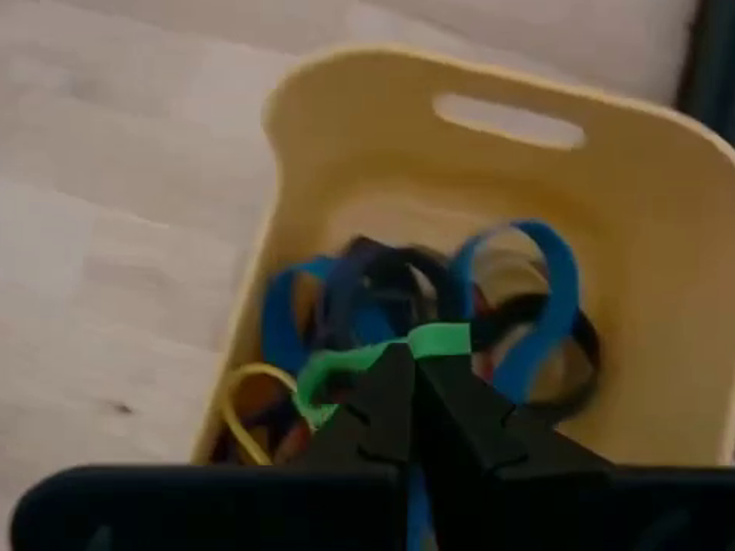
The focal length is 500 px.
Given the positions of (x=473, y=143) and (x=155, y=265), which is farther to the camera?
(x=155, y=265)

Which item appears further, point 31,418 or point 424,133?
point 31,418

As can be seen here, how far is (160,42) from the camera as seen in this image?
0.230m

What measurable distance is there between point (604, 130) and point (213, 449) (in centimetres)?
15.5

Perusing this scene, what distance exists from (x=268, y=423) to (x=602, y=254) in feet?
0.441

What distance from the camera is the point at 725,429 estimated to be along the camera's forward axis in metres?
0.118

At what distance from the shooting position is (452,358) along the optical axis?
0.098 metres

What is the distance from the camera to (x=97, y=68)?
9.06 inches

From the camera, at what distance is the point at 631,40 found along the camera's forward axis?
0.218 m

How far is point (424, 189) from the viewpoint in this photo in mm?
205

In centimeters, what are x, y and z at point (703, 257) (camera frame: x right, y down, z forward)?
(9.3, -0.5, 13.8)

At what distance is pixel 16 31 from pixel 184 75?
90 millimetres

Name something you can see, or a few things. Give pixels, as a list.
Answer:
- green band (374,365)

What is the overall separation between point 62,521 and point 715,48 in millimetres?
262

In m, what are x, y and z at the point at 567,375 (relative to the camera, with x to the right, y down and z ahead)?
(0.076, 0.038, 0.189)

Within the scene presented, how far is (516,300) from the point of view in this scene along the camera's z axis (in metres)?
0.179

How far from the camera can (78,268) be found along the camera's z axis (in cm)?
21.4

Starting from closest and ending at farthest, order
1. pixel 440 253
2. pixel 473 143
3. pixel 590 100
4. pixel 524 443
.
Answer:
pixel 524 443 < pixel 590 100 < pixel 473 143 < pixel 440 253
